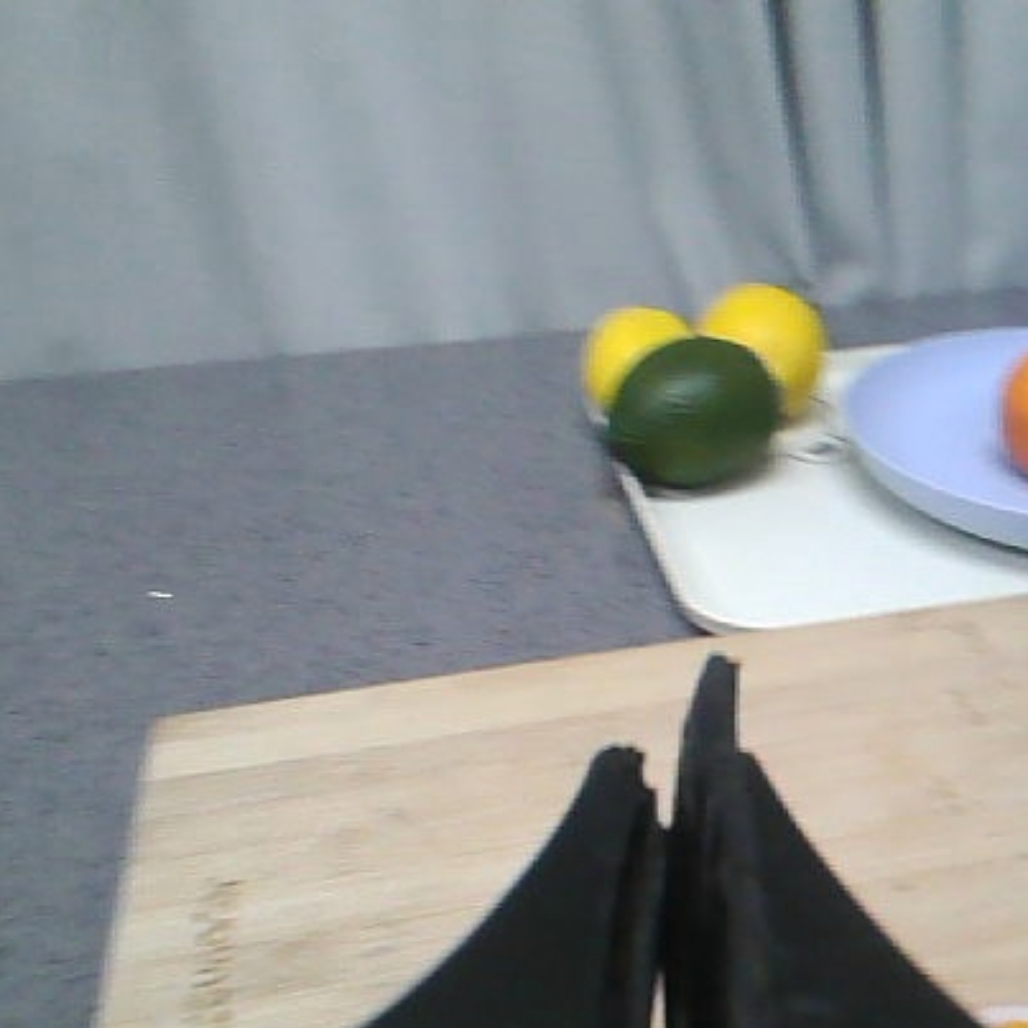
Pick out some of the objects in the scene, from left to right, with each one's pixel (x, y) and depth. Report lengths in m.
- yellow lemon: [623, 335], 0.620 m
- dark green avocado: [695, 411], 0.546 m
- yellow lemon: [781, 327], 0.616 m

